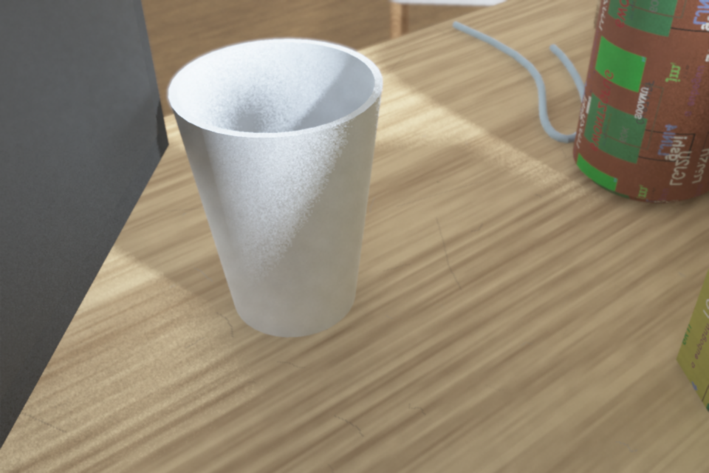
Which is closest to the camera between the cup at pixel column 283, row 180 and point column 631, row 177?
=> cup at pixel column 283, row 180
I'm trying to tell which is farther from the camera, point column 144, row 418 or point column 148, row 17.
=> point column 148, row 17
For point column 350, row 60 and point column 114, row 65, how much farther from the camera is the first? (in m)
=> 0.064
